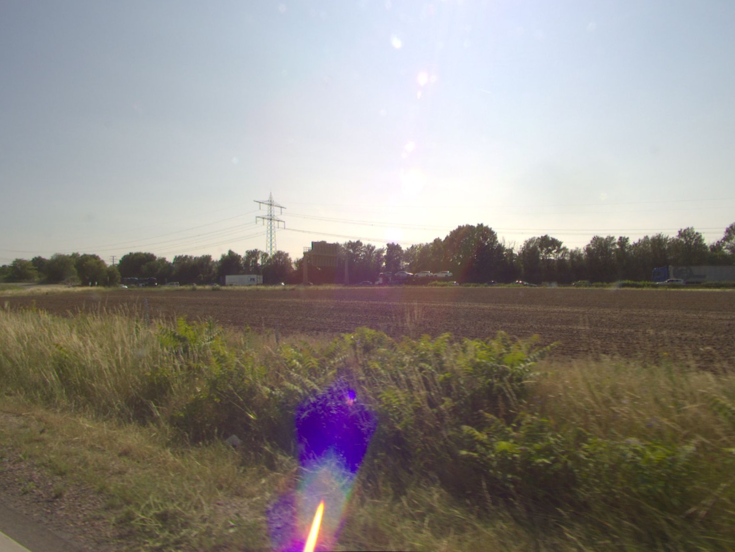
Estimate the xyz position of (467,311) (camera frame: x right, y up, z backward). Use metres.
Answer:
(4.53, -1.55, -20.38)

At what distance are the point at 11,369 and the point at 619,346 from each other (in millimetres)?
12303

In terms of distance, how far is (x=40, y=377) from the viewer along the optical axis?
7.25 meters

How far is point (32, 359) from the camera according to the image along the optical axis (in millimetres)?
7833

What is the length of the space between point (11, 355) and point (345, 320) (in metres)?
9.31

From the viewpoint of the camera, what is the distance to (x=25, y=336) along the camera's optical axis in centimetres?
867

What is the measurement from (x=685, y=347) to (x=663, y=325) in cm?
528

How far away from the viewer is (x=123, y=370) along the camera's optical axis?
665 cm

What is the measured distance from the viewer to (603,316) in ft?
61.0

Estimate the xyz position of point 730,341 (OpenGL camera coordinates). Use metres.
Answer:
(8.93, -1.55, -11.05)

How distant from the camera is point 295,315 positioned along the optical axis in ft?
57.2

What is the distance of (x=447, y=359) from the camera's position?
212 inches

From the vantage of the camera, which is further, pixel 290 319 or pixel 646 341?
pixel 290 319

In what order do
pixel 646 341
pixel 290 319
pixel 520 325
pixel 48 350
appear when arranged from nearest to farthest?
pixel 48 350 → pixel 646 341 → pixel 520 325 → pixel 290 319

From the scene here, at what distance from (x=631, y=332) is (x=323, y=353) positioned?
10006 millimetres

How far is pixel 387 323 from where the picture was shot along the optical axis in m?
14.8

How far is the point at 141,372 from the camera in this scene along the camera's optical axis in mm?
6667

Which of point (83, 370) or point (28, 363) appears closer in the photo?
point (83, 370)

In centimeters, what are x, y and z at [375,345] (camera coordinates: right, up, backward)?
(11, -94, -639)

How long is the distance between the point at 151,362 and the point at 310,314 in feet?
36.6

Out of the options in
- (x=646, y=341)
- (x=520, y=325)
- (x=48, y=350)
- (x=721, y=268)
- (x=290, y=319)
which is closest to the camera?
(x=48, y=350)

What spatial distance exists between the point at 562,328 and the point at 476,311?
22.1ft
